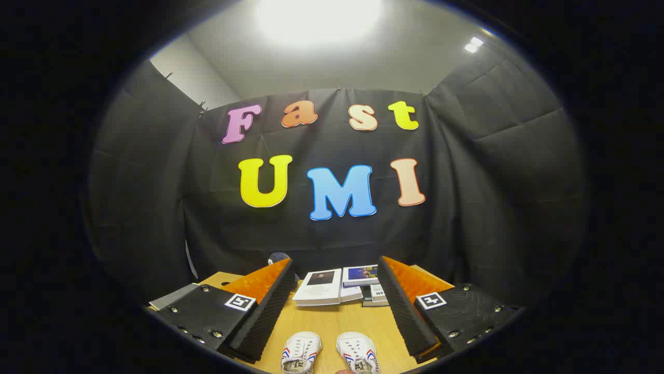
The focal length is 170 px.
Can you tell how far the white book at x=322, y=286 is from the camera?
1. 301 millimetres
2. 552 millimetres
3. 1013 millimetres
2.
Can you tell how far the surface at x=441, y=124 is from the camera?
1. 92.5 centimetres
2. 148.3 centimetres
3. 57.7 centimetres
1.
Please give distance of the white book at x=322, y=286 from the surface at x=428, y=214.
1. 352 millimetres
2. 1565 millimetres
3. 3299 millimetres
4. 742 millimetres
4.
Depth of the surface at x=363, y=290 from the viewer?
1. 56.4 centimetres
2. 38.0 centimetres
1.
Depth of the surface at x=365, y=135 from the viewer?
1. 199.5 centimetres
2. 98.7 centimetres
2.
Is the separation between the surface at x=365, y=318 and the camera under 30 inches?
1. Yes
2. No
1.
